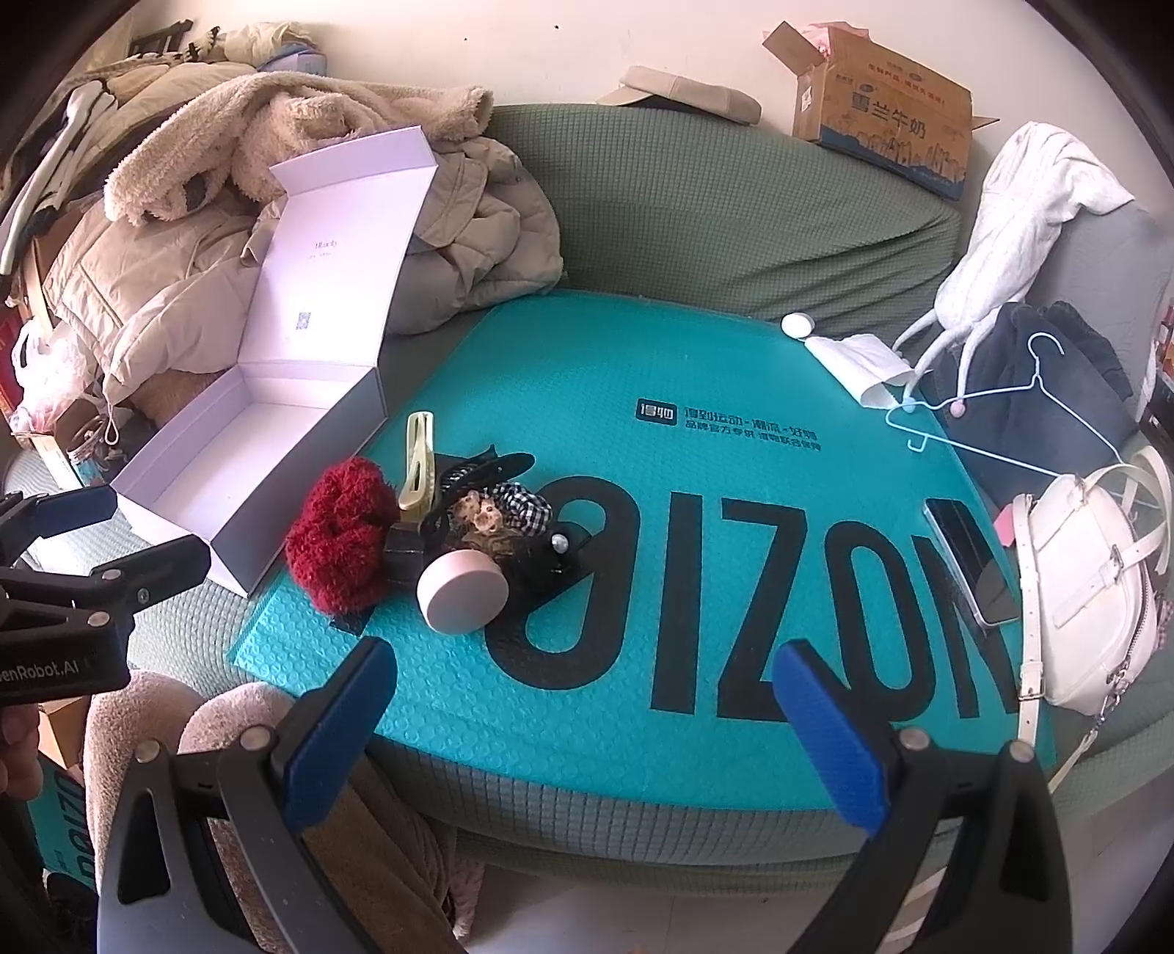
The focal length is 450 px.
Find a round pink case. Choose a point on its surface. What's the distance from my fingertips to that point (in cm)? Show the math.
Where the fingertips would meet: pixel (587, 631), depth ≈ 12.9 cm
Round pink case: pixel (464, 589), depth ≈ 23.3 cm
Ahead = object depth - fingertip depth = 23.3 - 12.9 = 10.4 cm
Right of the fingertips ≈ -6.5 cm
Down from the fingertips ≈ 0.7 cm
Straight-line distance = sqrt(ahead^2 + right^2 + down^2) = sqrt(10.4^2 + (-6.5)^2 + 0.7^2) = 12.3 cm
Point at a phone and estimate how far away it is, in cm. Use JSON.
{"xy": [967, 557], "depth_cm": 30.3}
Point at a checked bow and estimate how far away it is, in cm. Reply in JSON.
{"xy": [513, 508], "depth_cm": 29.2}
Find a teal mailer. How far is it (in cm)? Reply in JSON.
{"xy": [660, 455], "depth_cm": 38.1}
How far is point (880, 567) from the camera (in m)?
0.302
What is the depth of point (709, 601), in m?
0.281
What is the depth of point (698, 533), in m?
0.320
